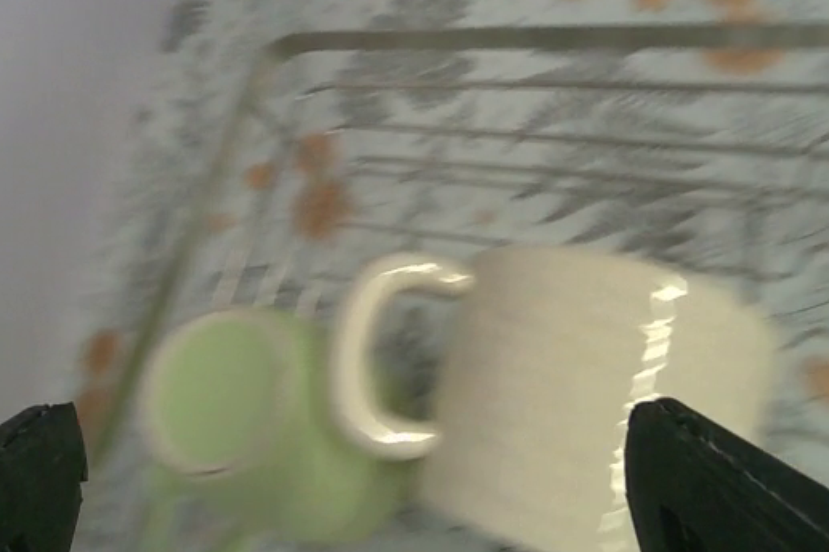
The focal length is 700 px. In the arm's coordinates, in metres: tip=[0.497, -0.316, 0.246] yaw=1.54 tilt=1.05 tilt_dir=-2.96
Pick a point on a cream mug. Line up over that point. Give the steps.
Cream mug: at (595, 331)
Where the gripper would land: (500, 538)
Gap right in the image ≈ 0.035 m
Gap up in the image ≈ 0.049 m
Image right, in the arm's axes = (cos(yaw), sin(yaw)) = (cos(1.54), sin(1.54)) = (0.031, 1.000)
Image up, in the arm's axes = (-sin(yaw), cos(yaw)) = (-1.000, 0.031)
Move = gap right · image right + gap up · image up = 0.035 · (0.031, 1.000) + 0.049 · (-1.000, 0.031) = (-0.048, 0.037) m
Goal = tip + move = (0.497, -0.316) + (-0.048, 0.037) = (0.449, -0.279) m
Distance to move = √((-0.048)² + 0.037²) = 0.061 m
Lined up before the move (within 0.02 m)? 0.061 ≥ 0.02, so no
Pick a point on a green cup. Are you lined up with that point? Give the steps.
Green cup: at (250, 451)
Where the gripper would land: (500, 538)
Gap right in the image ≈ -0.070 m
Gap up in the image ≈ 0.026 m
Image right, in the arm's axes = (cos(yaw), sin(yaw)) = (cos(1.54), sin(1.54)) = (0.031, 1.000)
Image up, in the arm's axes = (-sin(yaw), cos(yaw)) = (-1.000, 0.031)
Move = gap right · image right + gap up · image up = -0.070 · (0.031, 1.000) + 0.026 · (-1.000, 0.031) = (-0.028, -0.069) m
Goal = tip + move = (0.497, -0.316) + (-0.028, -0.069) = (0.469, -0.385) m
Distance to move = √((-0.028)² + (-0.069)²) = 0.074 m
Lined up (within 0.02 m)? 0.074 ≥ 0.02, so no
